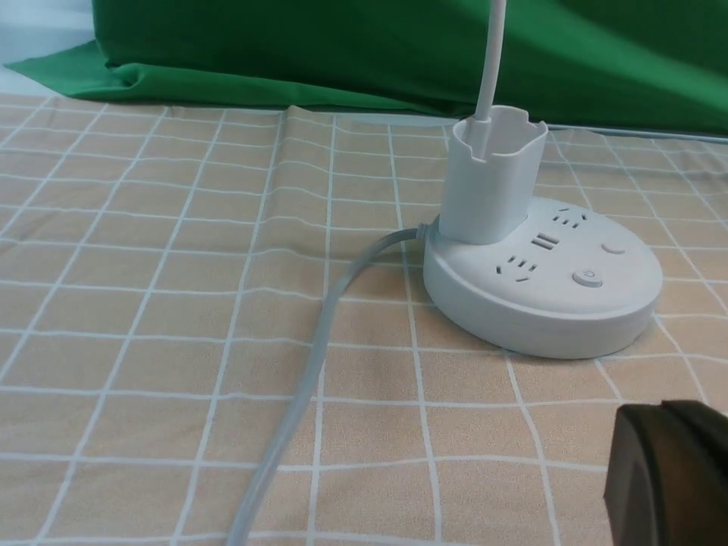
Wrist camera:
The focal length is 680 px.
From where the picture was taken, the surface at column 484, row 119 is about 34.3 centimetres away.
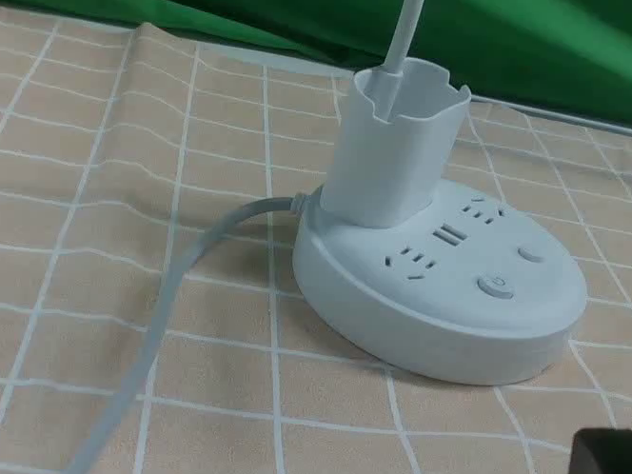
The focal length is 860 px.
From where the picture was taken, the table lamp near column 438, row 303 is about 34.9 centimetres away.
